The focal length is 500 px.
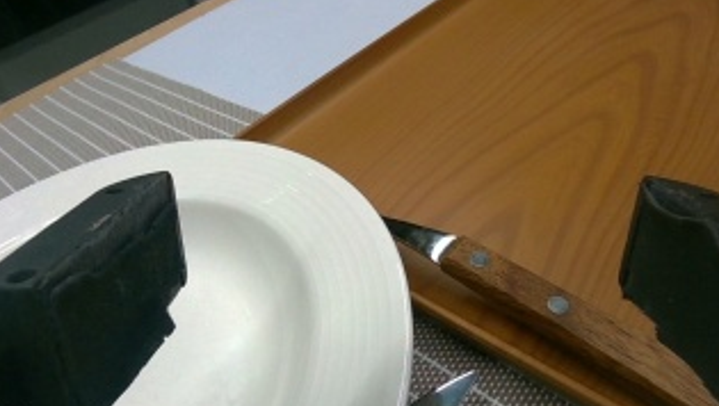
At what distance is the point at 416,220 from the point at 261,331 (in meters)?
0.07

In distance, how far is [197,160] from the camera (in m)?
0.21

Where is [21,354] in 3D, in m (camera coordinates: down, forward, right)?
(0.020, 0.064, -0.044)

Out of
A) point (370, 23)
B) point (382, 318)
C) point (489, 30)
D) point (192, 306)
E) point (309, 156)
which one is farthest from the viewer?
point (370, 23)

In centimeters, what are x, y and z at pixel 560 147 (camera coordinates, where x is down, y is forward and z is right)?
(-2.4, 21.6, 8.8)

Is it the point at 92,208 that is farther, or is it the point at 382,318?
the point at 382,318

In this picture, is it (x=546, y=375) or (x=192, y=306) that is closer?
(x=546, y=375)

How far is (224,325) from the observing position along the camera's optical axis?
178 millimetres

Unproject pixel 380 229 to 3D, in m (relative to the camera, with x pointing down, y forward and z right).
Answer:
(0.008, 0.158, 0.007)

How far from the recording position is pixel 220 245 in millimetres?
196

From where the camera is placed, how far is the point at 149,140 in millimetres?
303

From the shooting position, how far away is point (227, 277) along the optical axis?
0.19 m

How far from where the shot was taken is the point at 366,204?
167 millimetres

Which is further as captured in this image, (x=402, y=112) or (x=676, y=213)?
(x=402, y=112)

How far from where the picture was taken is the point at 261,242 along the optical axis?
7.20 inches

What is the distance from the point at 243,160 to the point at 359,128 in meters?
0.07

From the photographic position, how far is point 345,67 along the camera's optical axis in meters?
0.30

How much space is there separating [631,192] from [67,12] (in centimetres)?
188.9

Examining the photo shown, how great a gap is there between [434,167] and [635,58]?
132 millimetres

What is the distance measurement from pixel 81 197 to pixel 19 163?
14.2 centimetres

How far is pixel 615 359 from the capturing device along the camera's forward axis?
130mm

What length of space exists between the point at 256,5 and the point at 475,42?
235 mm

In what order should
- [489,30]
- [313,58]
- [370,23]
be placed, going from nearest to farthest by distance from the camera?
1. [489,30]
2. [313,58]
3. [370,23]
